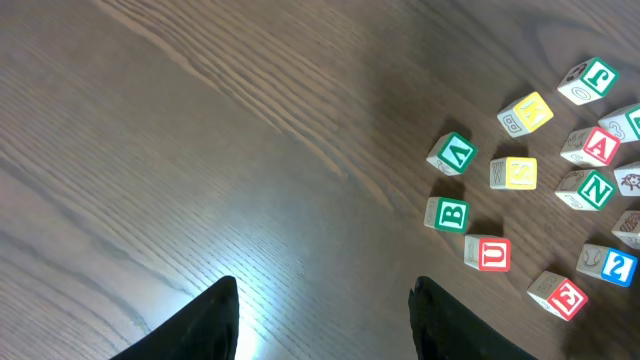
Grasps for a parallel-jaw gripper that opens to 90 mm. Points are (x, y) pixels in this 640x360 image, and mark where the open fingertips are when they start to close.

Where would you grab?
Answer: [[543, 265], [555, 317]]

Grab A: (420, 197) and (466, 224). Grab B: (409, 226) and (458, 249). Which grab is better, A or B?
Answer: A

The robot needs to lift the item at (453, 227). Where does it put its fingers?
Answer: [[414, 204], [471, 218]]

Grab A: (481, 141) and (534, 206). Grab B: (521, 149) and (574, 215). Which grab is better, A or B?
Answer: A

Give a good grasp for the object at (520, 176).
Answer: [[502, 200], [511, 149]]

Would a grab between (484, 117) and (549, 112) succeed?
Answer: Yes

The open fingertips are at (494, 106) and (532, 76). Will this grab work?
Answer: No

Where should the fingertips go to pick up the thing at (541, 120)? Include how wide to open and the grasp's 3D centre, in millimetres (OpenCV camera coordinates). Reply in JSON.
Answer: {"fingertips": [[479, 118], [553, 106]], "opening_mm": 79, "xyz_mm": [200, -70, 332]}

